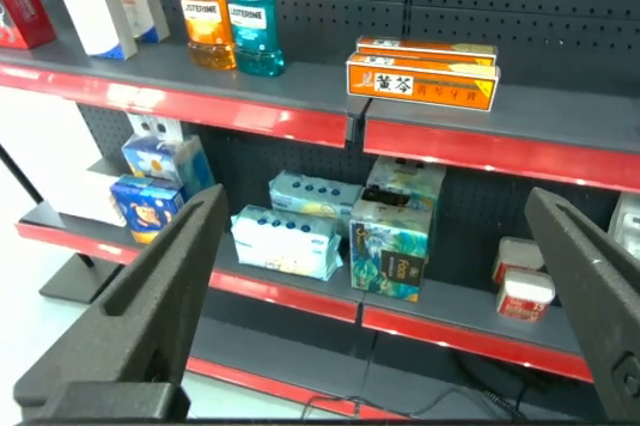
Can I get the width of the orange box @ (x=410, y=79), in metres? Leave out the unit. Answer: 0.052
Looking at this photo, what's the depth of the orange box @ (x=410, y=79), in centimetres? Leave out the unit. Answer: 49.0
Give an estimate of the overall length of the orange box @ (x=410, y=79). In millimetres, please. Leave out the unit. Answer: 185
